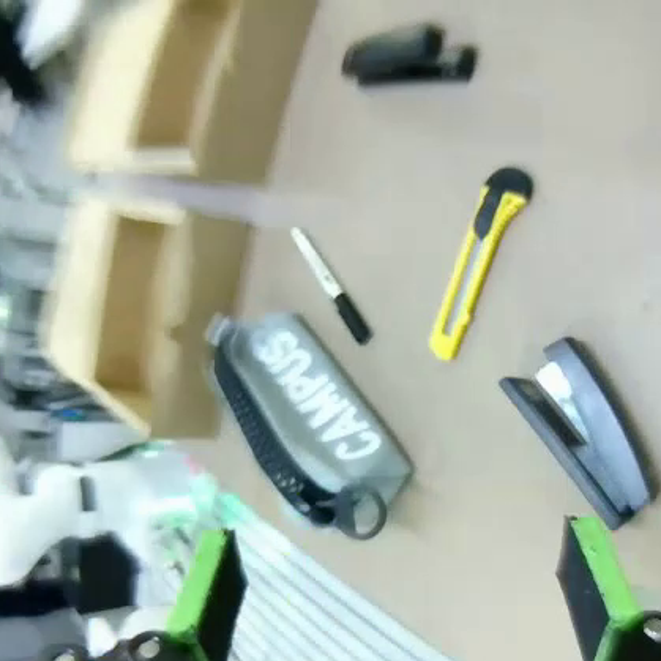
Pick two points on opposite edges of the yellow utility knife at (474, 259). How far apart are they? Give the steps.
True span ≈ 14.6 cm
Endpoints: (432, 349), (517, 170)
Apparent span = sqrt((517 - 432)^2 + (349 - 170)^2) = 198 px
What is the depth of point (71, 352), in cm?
73.1
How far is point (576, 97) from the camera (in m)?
0.347
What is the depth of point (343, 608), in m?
0.696
